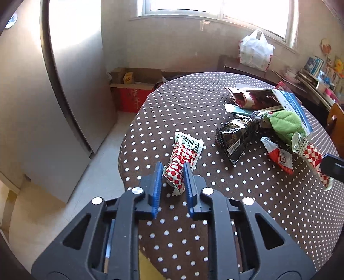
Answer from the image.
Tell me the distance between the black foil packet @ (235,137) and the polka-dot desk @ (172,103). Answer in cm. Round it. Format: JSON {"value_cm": 12}
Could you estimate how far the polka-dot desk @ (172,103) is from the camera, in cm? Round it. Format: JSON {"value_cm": 23}
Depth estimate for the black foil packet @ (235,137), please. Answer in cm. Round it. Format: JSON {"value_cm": 15}
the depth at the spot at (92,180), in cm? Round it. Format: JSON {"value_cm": 78}
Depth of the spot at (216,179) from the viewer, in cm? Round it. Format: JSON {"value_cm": 13}
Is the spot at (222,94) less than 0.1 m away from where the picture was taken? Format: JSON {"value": false}
